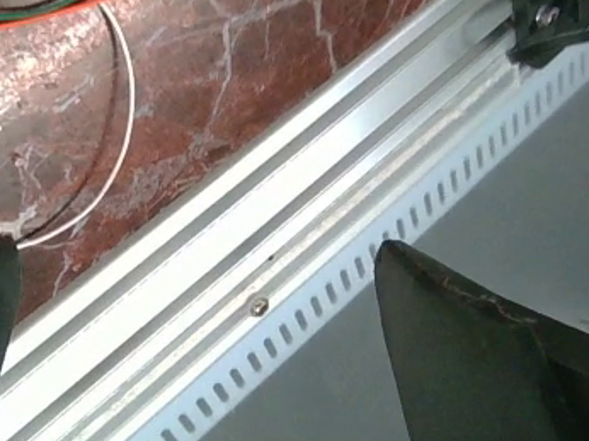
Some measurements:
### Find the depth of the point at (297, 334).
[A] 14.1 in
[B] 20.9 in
A

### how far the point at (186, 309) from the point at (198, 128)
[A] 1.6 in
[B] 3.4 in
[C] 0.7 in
B

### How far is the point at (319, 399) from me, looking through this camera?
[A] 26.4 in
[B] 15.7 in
B

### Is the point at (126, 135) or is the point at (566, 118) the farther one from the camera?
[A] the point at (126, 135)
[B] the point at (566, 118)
B

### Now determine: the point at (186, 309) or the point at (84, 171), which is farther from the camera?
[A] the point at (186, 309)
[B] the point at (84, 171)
A

